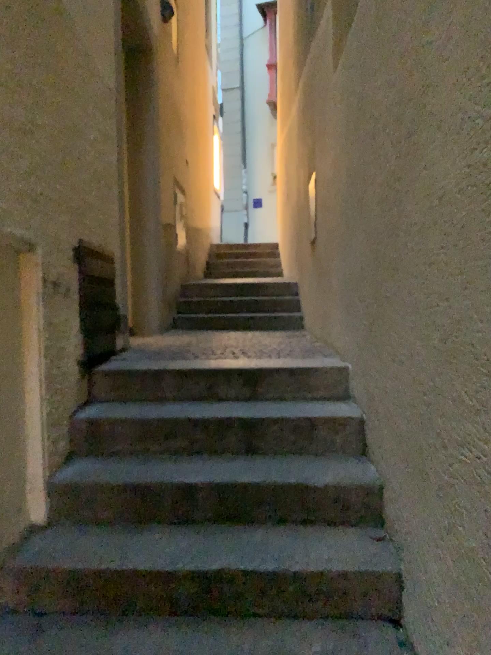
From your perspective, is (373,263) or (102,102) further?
(102,102)

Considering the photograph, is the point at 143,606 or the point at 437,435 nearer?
the point at 437,435

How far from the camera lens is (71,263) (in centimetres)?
251

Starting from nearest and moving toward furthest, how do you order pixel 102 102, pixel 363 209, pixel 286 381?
pixel 363 209
pixel 286 381
pixel 102 102

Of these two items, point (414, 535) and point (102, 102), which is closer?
point (414, 535)

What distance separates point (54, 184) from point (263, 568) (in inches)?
67.2

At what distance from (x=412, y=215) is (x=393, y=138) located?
0.36m

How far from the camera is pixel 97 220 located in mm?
3012

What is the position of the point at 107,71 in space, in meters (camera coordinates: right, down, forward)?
(-0.77, -1.39, 3.08)

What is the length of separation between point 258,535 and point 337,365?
3.50 feet

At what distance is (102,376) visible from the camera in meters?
2.91

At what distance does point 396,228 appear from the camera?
183 cm

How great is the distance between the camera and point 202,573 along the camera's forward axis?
1807 millimetres

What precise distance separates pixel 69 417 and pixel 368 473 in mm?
1333

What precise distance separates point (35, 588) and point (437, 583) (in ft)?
4.24

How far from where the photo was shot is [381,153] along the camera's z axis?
204cm

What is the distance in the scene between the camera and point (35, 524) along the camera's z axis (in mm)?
2115

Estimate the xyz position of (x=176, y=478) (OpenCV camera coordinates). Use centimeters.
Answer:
(-27, 62, 216)

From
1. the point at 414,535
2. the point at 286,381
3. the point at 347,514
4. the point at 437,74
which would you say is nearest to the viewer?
the point at 437,74

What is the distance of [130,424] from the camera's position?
255cm

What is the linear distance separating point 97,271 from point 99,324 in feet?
0.95

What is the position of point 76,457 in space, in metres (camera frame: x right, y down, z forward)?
(-0.73, 0.60, 2.38)

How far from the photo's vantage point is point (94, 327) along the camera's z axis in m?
2.92
